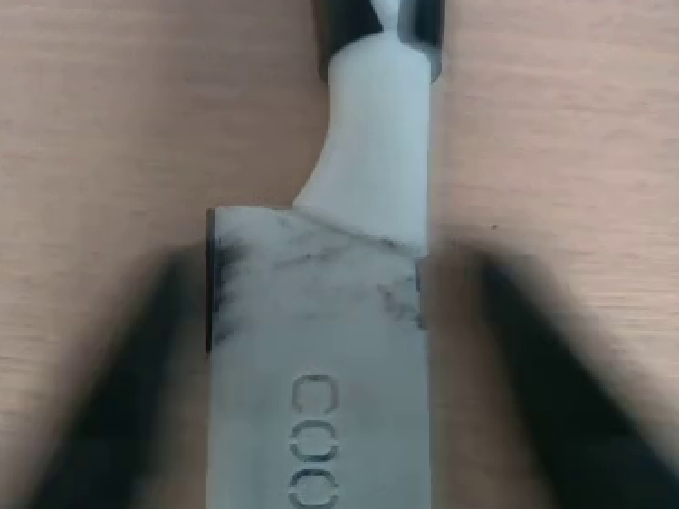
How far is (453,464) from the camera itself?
0.126 m

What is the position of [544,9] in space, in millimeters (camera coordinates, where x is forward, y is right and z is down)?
(161, 53, -64)

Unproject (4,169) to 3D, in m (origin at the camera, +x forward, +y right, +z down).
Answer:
(0.143, -0.085, -0.022)

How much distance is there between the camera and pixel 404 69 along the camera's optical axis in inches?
4.88

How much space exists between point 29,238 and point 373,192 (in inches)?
3.35

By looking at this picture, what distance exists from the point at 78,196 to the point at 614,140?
0.134 m

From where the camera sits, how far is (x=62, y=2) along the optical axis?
15.3 cm

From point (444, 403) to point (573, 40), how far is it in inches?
3.95

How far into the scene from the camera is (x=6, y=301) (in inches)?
5.20

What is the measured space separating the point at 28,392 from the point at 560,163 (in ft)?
0.451

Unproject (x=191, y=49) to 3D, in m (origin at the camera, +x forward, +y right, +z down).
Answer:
(0.153, -0.039, -0.053)

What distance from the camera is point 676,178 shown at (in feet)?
0.496

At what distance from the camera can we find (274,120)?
15.0 cm

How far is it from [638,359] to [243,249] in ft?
0.303

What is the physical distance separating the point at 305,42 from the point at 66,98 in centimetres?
6.4

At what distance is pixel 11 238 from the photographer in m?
0.137

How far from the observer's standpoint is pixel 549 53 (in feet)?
0.521

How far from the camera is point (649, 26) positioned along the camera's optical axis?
16.1 cm
